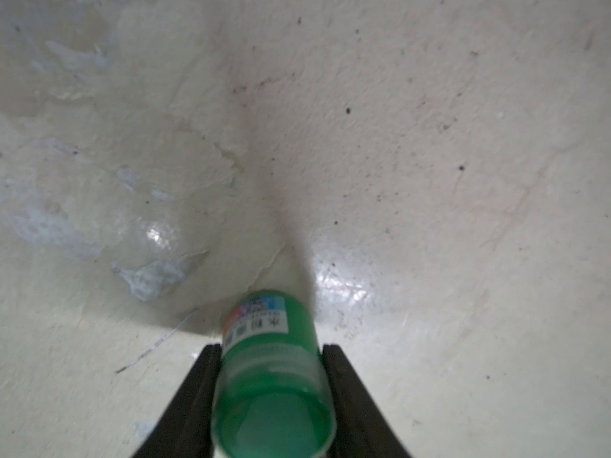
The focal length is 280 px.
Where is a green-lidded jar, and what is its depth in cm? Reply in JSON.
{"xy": [274, 408], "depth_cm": 6.7}
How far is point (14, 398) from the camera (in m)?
0.101
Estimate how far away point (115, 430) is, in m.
0.111
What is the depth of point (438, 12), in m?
0.076
